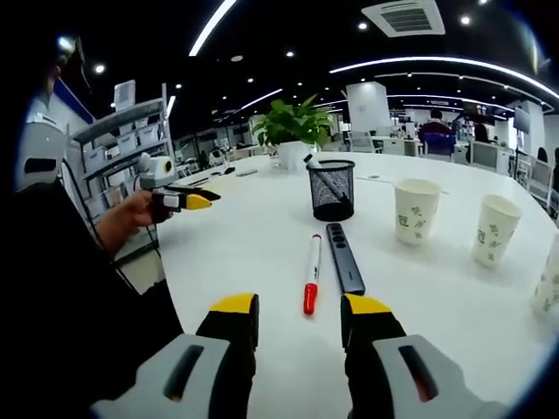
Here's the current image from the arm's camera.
Who is nearer to the camera, the spot at 255,113 or the spot at 365,95?
The spot at 365,95
Let me know the depth of the spot at 362,82.
4078 mm
Next, the distance between the spot at 357,193 and the spot at 278,175.
407 mm
Which sits closer to the camera, the spot at 278,175 or the spot at 357,193, in this frame?
The spot at 357,193
Which is further into the scene, the spot at 339,364 or the spot at 272,206?
The spot at 272,206
Give an estimate of the distance between the spot at 255,113 and the spot at 272,206.
5925 mm
